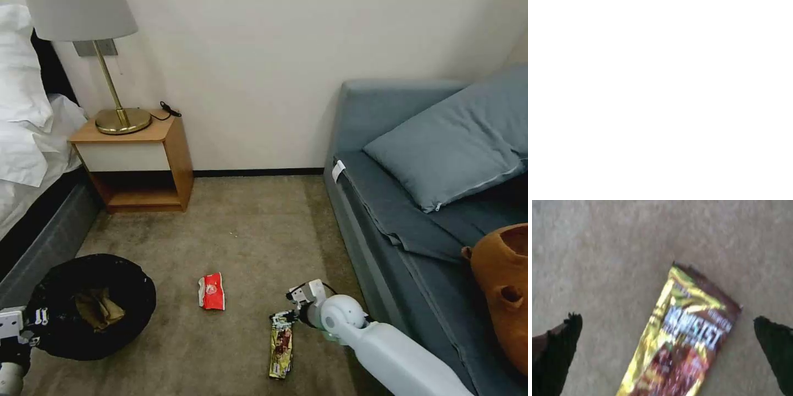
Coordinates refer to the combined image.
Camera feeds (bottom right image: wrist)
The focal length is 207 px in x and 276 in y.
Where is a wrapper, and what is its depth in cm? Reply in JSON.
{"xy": [668, 367], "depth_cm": 21.7}
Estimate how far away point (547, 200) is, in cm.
28.6
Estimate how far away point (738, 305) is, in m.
0.194
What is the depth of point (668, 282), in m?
0.212
